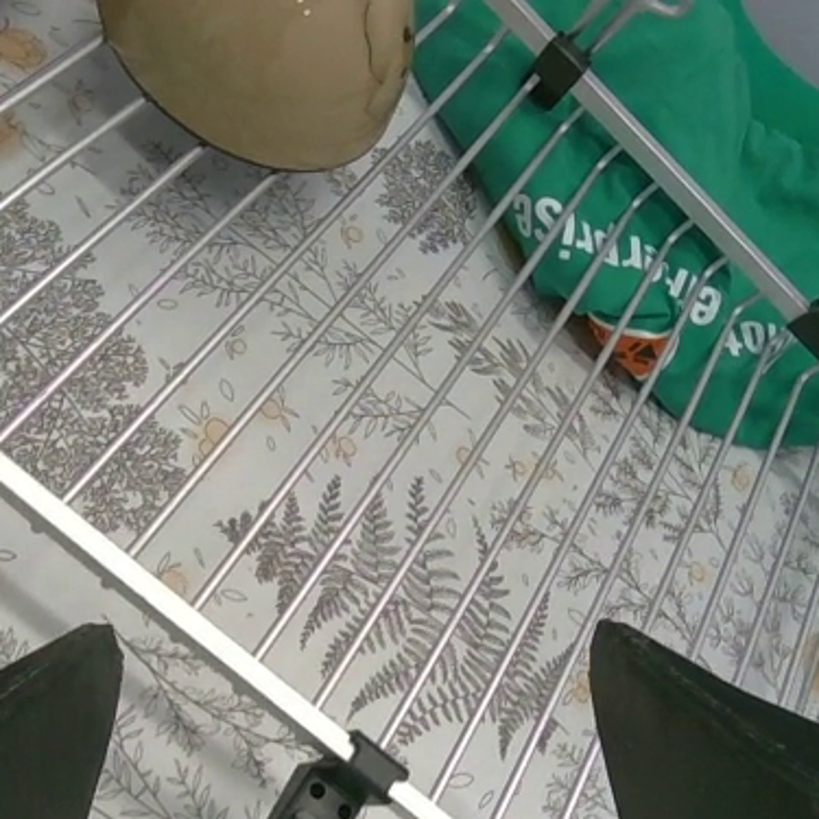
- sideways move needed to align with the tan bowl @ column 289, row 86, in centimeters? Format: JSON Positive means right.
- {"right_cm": -2.2}
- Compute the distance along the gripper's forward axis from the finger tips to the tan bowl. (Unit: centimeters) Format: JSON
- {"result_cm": 19.9}
